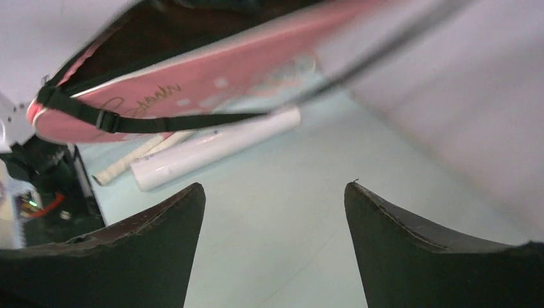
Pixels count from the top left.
[request] If I add a logo on one half, which half makes it overlap the part of the bag near (184, 52), left or right?
[reply] Left
[request] If horizontal pixel positions are counted from the image's left edge, is the white tube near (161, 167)'s value smaller or larger than the gripper's?
[reply] Smaller
[request] To keep clear of the white tube, which way should the gripper head, left or right, from the camera's view?
[reply] Right
